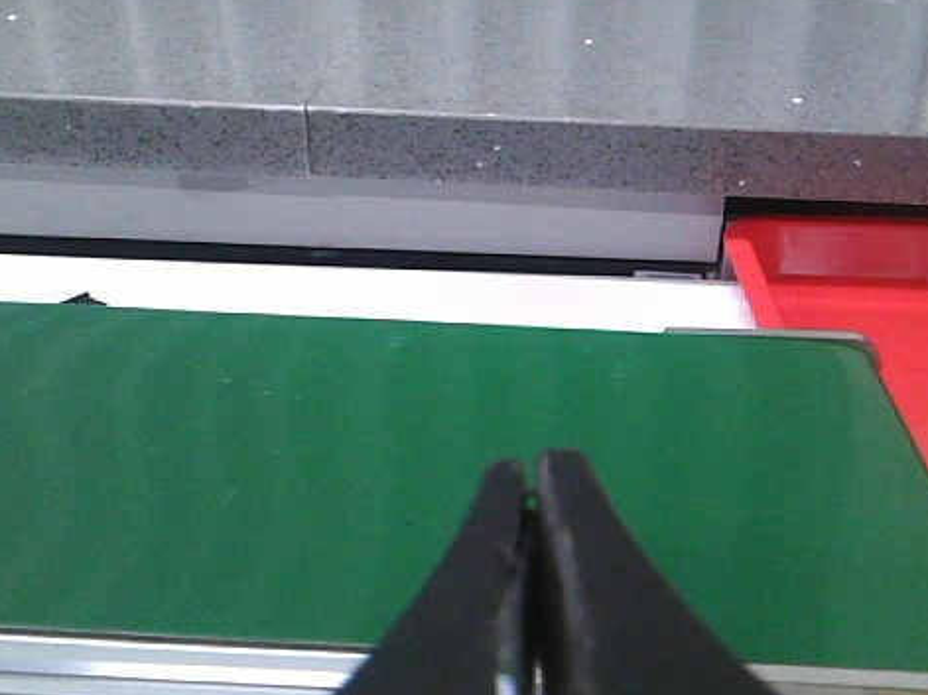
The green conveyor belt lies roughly 21 cm from the fingertips.
